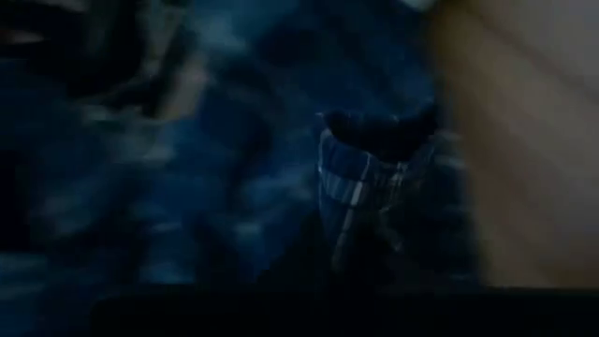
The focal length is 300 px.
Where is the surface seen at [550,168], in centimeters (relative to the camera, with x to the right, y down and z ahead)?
(8.8, 0.0, 10.5)

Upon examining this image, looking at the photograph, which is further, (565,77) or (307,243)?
(565,77)

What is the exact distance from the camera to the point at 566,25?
4.41 inches

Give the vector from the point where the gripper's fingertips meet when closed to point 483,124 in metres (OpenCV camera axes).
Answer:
(0.065, -0.037, 0.015)

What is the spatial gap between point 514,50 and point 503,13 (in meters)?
0.019

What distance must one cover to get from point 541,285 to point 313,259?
0.278ft

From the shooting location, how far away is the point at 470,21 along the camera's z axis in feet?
0.453

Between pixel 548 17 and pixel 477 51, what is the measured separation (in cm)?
2.5

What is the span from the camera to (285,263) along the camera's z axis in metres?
0.067

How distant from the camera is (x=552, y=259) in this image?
0.099 m

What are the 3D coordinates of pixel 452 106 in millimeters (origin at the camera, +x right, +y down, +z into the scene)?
(68, -28, 134)

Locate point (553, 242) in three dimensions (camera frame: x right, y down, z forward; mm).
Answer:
(84, 24, 99)

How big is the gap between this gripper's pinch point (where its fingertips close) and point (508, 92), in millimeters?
90

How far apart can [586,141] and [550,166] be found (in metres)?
0.012

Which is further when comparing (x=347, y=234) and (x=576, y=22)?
(x=576, y=22)

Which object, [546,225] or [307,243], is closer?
[307,243]

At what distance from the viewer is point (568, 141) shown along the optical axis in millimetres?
103

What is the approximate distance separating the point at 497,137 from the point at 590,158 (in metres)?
0.028

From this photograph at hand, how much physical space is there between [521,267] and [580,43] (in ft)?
0.272

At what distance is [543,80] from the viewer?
11.4 centimetres

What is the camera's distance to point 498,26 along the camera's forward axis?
0.129 metres

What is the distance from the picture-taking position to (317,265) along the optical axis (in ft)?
0.216

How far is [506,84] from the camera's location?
122mm
